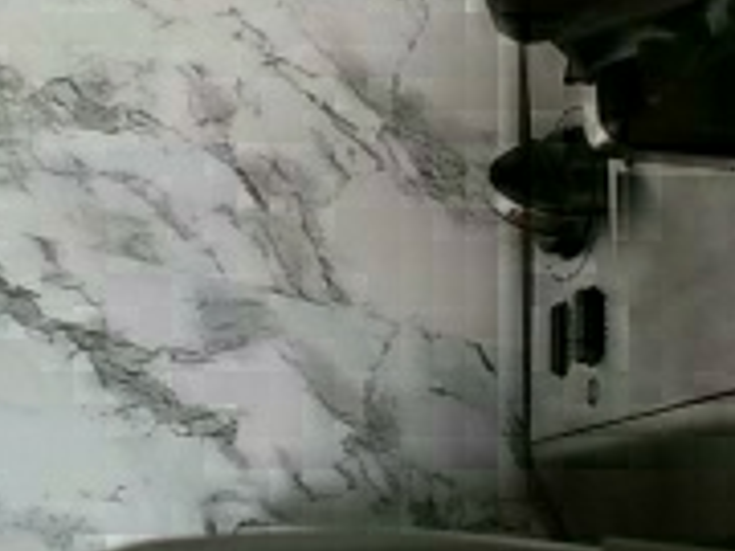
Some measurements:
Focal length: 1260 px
Please report the distance between the lens and the point at (x=251, y=295). -> Roughly 0.308m.
I want to know how far the point at (x=304, y=304) is from the camera. -> Roughly 0.311m.
Determine whether the point at (x=283, y=153) is positioned at a distance of less than 0.2m from the camera. -> No.
How much distance lies between the point at (x=708, y=430) and the point at (x=304, y=304), point to point? -> Roughly 0.124m.
Compare the depth of the point at (x=708, y=430) and the point at (x=287, y=91). Which is farther? -> The point at (x=287, y=91).
distance from camera to the point at (x=87, y=508)? -> Roughly 0.289m.
the point at (x=185, y=263) further than 0.2m from cam -> Yes.
How distant is the point at (x=87, y=508) from the point at (x=185, y=263)? -> Roughly 0.062m.
